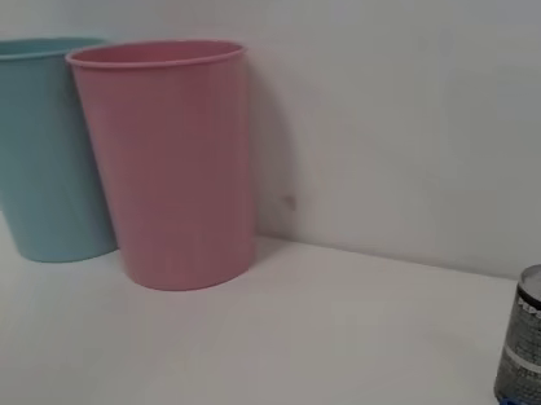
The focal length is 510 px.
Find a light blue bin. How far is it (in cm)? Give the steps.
Position in the image: (51, 188)
Endpoints: (43, 39), (61, 260)
Span in pixels = √((61 - 43)² + (260 - 39)²) = 222 px
True span ≈ 25.7 cm
Depth = focal length × true span / span in pixels = 510 × 25.7 / 222 = 59.0 cm
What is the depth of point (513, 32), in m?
0.425
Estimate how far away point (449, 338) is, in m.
0.447
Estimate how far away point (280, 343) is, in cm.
45.2
